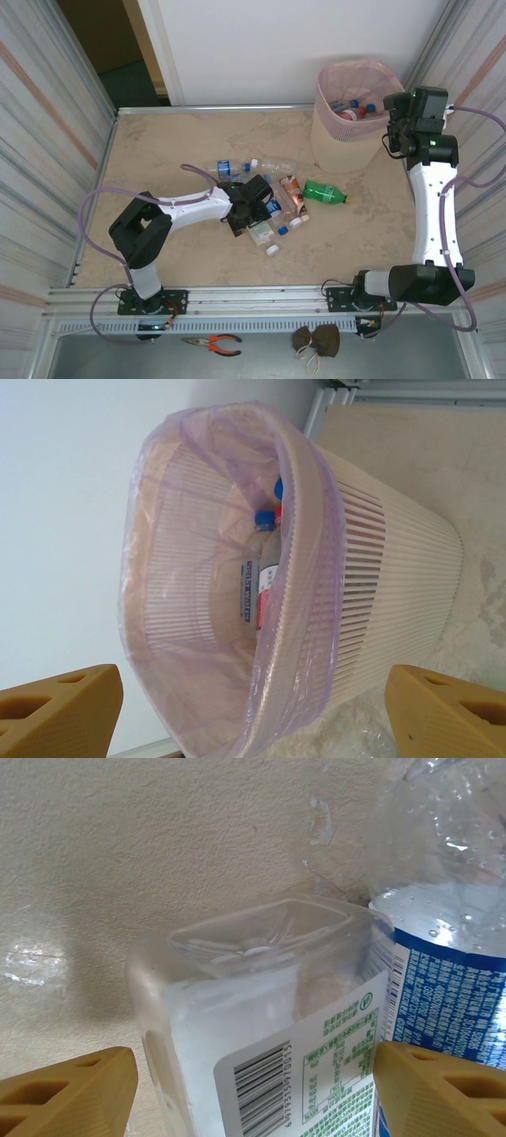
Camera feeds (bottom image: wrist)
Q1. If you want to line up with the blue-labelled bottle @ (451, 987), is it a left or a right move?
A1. right

